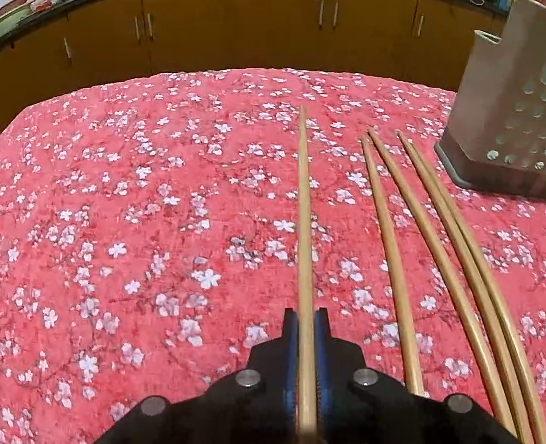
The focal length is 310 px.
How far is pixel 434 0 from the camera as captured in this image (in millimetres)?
925

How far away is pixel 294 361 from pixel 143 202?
0.137 meters

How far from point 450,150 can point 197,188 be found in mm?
183

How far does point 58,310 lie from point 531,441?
24.6cm

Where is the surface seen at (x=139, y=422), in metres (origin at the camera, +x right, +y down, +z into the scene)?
(-0.034, 0.047, 0.057)

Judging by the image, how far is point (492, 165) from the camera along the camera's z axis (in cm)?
17.5

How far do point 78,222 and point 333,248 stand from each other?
6.20 inches

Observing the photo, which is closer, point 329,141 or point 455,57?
point 329,141

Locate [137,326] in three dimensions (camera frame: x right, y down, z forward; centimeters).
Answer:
(-6.3, 4.6, 12.5)

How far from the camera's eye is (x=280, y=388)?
7.3 cm

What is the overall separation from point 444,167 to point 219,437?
22.7 centimetres

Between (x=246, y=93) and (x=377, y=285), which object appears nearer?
(x=377, y=285)

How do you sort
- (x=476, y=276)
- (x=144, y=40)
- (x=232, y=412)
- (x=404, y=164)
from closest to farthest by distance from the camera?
(x=232, y=412) → (x=476, y=276) → (x=404, y=164) → (x=144, y=40)

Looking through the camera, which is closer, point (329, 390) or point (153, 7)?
point (329, 390)

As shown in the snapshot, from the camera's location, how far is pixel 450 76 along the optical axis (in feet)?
3.945

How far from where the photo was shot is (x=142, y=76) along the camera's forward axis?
1195mm

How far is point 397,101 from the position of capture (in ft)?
0.894

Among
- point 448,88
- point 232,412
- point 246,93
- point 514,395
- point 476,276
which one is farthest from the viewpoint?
point 448,88

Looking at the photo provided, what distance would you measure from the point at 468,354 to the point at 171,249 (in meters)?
0.158

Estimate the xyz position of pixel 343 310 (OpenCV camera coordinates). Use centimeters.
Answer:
(3.2, 4.0, 13.2)

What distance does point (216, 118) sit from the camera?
0.784 ft

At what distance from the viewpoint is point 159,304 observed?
0.133 metres

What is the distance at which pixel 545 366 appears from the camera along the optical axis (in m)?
0.100
